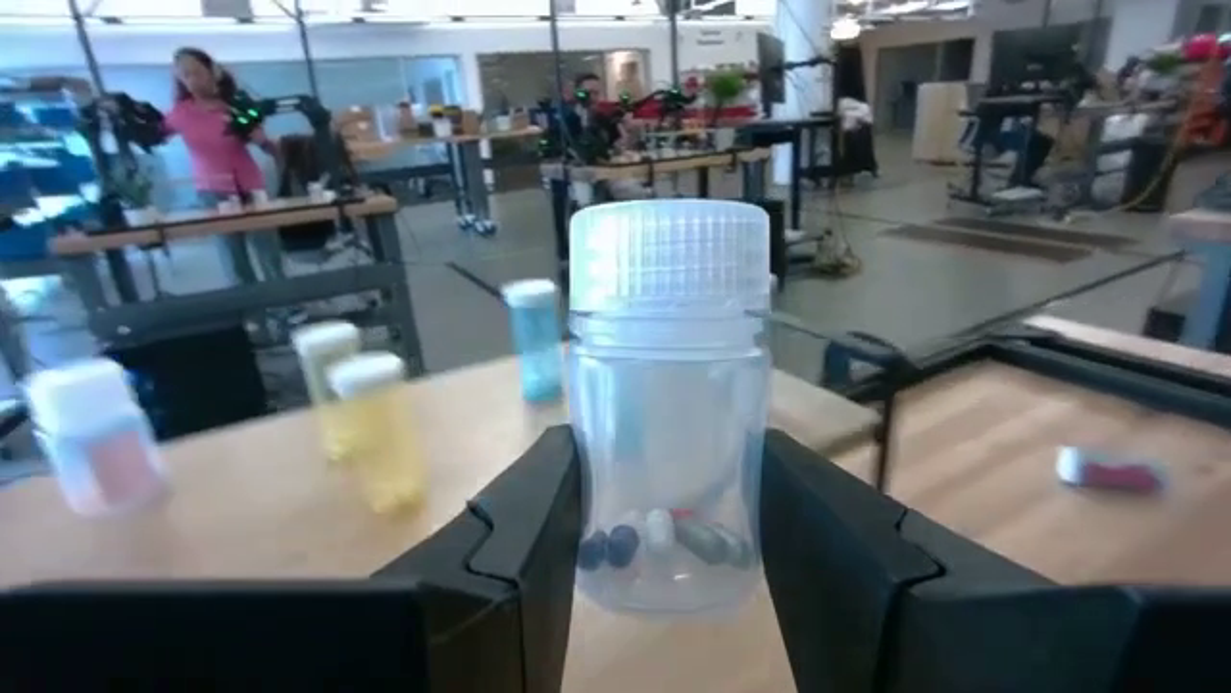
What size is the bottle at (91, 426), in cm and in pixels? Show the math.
Actual size ~ 6.5 cm
Edges: (73, 365), (118, 512)
Apparent size = sqrt((118 - 73)**2 + (512 - 365)**2) = 154 px
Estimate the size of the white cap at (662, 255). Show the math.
Actual size ~ 3.1 cm
Edges: (570, 255), (768, 255)
Apparent size = 768 - 570 = 198 px
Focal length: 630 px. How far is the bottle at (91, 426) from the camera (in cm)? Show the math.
Depth = focal length * actual size / apparent size = 630 * 6.5 / 154 = 26.6 cm
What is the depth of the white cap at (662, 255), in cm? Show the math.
Depth = focal length * actual size / apparent size = 630 * 3.1 / 198 = 9.9 cm
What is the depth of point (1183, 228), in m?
1.310
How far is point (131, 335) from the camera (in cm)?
224.7
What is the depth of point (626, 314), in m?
0.094
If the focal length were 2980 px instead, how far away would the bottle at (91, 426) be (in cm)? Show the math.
Depth = focal length * actual size / apparent size = 2980 * 6.5 / 154 = 125.8 cm
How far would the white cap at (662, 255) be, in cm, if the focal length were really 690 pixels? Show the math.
Depth = focal length * actual size / apparent size = 690 * 3.1 / 198 = 10.8 cm
